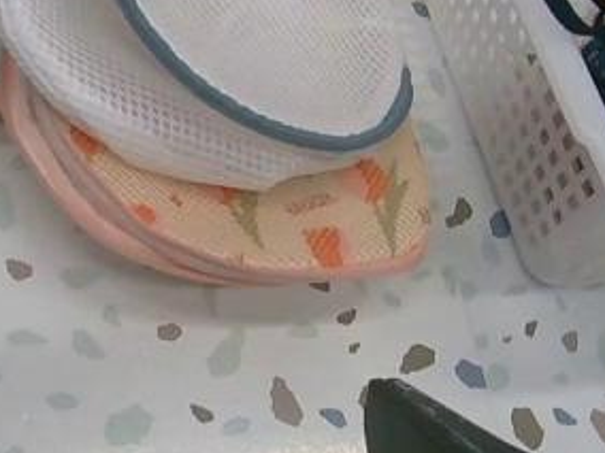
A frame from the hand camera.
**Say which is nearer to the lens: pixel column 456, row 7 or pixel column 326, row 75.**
pixel column 326, row 75

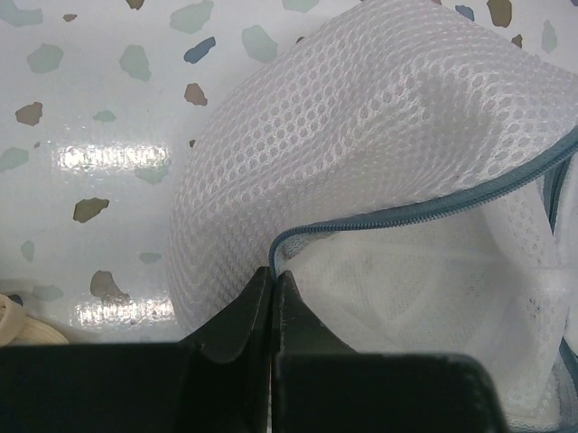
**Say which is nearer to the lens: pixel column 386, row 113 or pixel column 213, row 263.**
pixel column 386, row 113

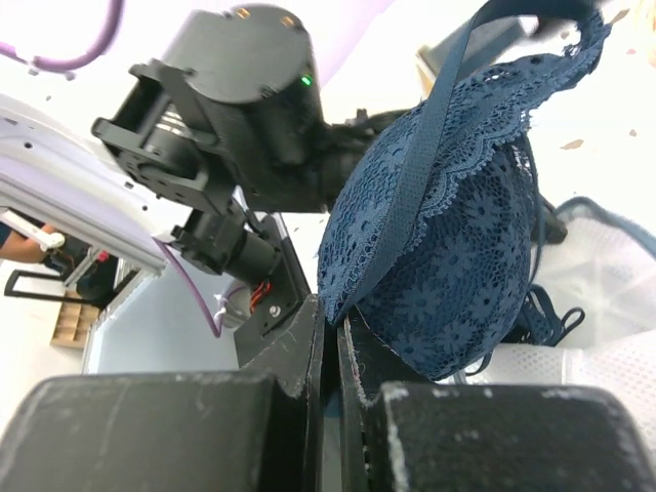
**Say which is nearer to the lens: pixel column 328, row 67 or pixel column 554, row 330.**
pixel column 554, row 330

